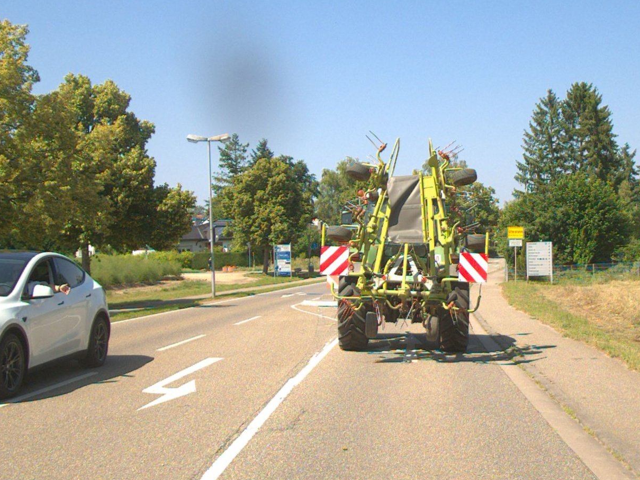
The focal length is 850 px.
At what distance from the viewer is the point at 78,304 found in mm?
11945

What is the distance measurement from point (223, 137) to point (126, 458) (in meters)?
29.1

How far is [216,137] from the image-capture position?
35.3 meters

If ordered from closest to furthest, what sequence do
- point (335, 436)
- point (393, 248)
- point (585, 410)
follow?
point (335, 436)
point (585, 410)
point (393, 248)

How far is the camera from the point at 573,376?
1119 centimetres

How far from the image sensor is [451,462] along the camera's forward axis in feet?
21.5

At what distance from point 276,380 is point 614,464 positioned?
5681 mm

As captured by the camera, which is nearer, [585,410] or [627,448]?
[627,448]

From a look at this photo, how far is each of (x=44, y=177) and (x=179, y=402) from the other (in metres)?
19.6

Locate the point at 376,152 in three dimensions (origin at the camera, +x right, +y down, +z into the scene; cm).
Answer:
(87, -129, 1331)

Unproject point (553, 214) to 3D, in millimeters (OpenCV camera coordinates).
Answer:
(14553, -1543, 52252)

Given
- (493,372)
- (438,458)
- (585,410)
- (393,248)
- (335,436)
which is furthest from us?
(393,248)

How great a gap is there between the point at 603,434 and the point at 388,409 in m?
2.38

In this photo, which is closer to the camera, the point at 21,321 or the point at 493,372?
the point at 21,321

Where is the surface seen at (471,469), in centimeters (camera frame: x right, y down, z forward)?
(114, 166, 638)

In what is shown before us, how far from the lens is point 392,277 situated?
1302 centimetres

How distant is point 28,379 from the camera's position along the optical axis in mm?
10545

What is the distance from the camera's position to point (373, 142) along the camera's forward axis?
13.3m

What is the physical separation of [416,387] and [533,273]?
37760mm

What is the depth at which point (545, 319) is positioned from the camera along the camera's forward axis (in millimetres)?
20873

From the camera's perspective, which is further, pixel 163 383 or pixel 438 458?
pixel 163 383

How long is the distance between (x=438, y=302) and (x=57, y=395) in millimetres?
5555

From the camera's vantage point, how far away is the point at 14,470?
6.50 m
